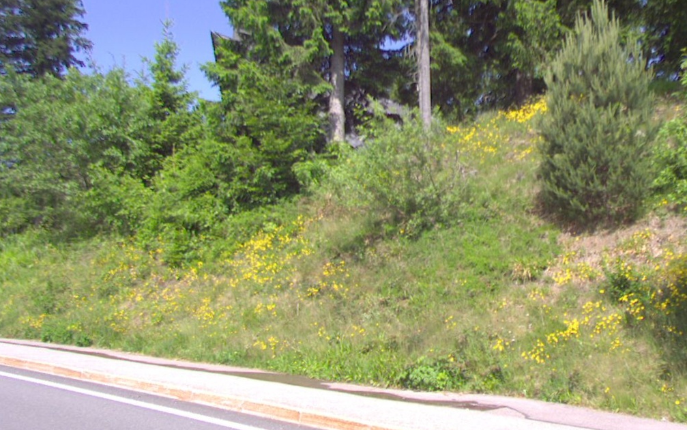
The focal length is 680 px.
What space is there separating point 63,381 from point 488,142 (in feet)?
35.2

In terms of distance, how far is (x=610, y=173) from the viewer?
1113 cm

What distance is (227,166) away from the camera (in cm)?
1826

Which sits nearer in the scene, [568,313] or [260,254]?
[568,313]

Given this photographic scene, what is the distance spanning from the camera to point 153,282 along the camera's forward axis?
17628 millimetres

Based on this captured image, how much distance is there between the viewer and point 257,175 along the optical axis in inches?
726

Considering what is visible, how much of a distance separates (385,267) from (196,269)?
236 inches

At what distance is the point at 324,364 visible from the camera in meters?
10.5

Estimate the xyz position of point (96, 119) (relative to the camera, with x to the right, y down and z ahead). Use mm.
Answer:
(-7560, -2820, 22218)

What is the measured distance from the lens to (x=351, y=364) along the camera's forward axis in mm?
9923

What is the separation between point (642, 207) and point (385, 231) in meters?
5.02

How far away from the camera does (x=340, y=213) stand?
15686 mm

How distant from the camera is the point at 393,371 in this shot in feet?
30.8

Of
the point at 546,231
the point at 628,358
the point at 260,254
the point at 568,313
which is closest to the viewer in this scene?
the point at 628,358

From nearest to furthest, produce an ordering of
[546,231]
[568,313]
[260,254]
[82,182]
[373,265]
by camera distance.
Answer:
1. [568,313]
2. [546,231]
3. [373,265]
4. [260,254]
5. [82,182]

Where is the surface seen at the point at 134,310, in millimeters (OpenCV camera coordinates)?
(-4887, 2195, 16506)

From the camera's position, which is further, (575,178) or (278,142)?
(278,142)

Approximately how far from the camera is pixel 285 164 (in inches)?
704

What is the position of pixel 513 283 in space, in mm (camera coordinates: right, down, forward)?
(2842, 1105, 11088)

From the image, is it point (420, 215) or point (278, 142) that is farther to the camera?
point (278, 142)

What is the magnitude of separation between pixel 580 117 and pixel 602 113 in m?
0.36

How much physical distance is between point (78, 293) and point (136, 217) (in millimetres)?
2752

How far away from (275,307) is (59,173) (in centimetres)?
1282
